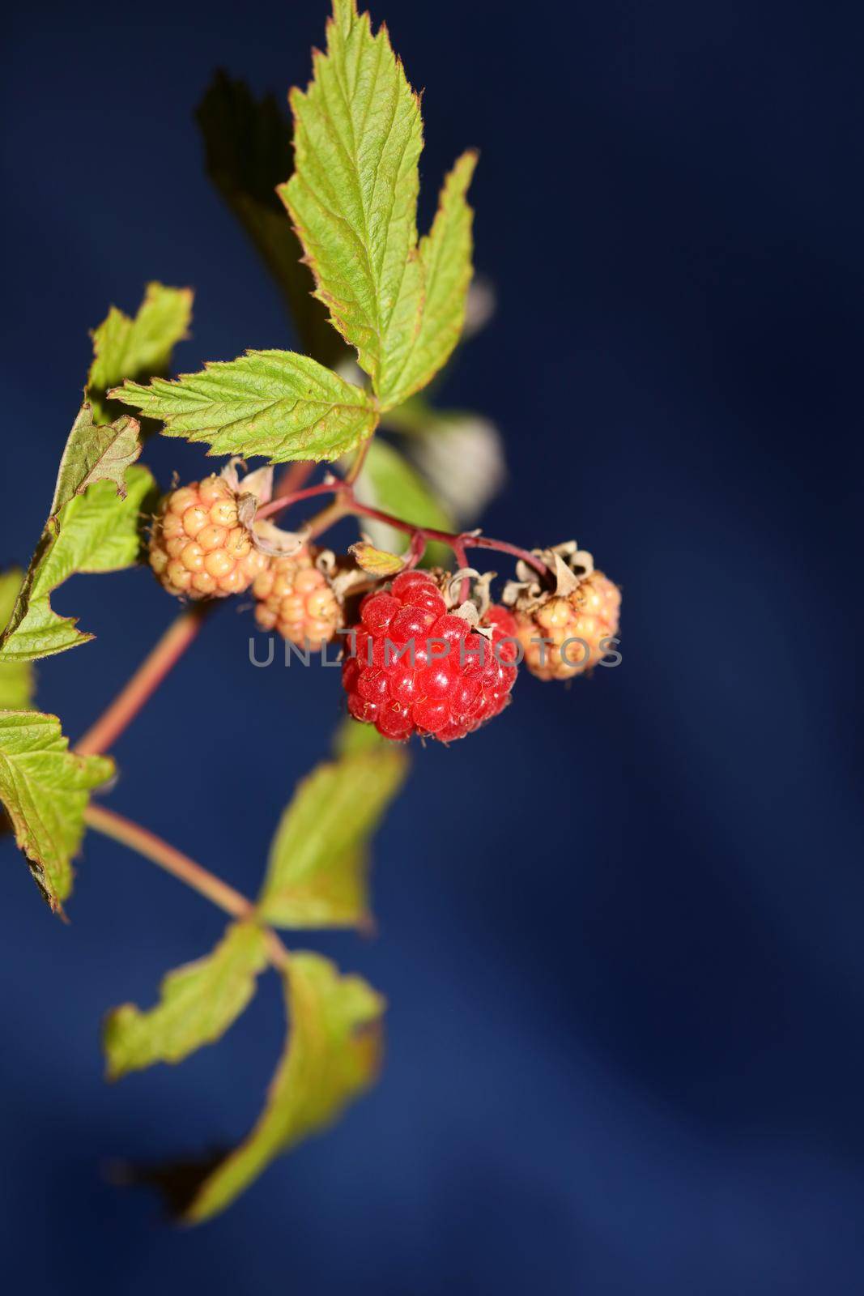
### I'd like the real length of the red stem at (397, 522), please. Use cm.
My estimate is 2.9 centimeters.

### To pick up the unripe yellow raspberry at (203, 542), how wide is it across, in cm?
It's about 1.1 centimeters across.

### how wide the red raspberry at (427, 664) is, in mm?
About 16 millimeters, judging by the image.

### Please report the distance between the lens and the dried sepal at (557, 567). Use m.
Roughly 0.157 meters from the viewpoint.

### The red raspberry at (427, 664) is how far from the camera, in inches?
Depth: 5.9 inches.

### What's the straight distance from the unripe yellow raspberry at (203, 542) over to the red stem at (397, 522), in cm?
~2.1 centimeters

